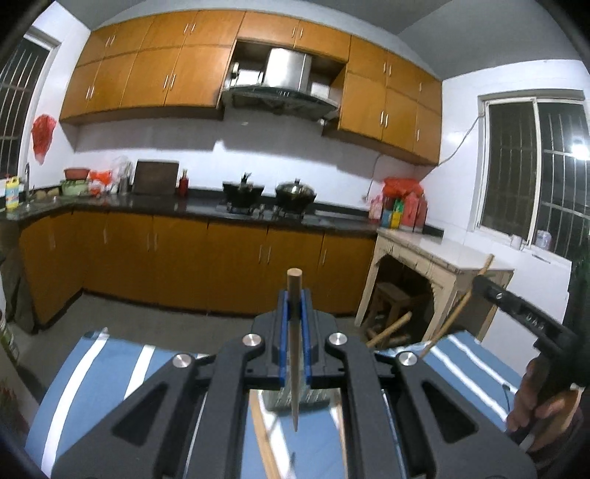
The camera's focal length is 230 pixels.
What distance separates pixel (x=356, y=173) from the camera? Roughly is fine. 204 centimeters from the camera.
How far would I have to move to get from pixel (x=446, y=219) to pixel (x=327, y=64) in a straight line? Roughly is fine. I get 173 centimeters.
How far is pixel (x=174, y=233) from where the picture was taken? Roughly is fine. It's 129 centimeters away.
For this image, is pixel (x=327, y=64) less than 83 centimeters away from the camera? No
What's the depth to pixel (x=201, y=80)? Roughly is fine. Roughly 122 centimeters from the viewpoint.
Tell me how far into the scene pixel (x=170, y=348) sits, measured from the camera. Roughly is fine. Around 109 centimeters.
